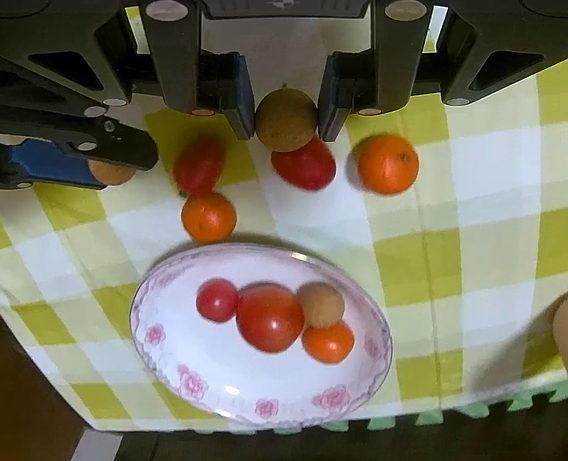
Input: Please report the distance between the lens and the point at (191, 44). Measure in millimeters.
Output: The point at (191, 44) sits about 71mm away.
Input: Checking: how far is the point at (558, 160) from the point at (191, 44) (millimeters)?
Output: About 223mm, straight-line.
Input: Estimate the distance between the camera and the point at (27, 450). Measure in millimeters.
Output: The point at (27, 450) sits about 670mm away.
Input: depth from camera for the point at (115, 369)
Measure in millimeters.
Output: I'd estimate 354mm.
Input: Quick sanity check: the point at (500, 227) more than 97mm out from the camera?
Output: yes
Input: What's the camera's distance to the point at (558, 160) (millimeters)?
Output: Somewhere near 200mm.
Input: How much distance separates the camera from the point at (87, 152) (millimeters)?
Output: It's roughly 143mm from the lens.
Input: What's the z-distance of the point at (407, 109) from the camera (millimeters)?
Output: Roughly 203mm.
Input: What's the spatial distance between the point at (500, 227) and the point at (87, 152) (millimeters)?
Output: They're about 232mm apart.
